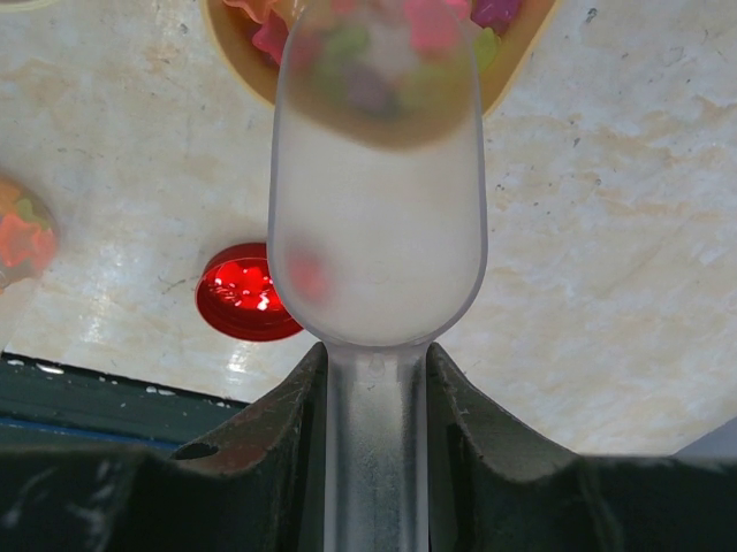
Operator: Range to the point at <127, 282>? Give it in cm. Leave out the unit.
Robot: 27.0
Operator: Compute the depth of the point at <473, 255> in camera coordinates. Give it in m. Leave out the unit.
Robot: 0.128
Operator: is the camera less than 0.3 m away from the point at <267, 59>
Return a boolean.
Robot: True
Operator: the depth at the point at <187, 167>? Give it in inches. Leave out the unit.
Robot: 9.0
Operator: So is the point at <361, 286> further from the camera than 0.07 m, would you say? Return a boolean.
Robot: True
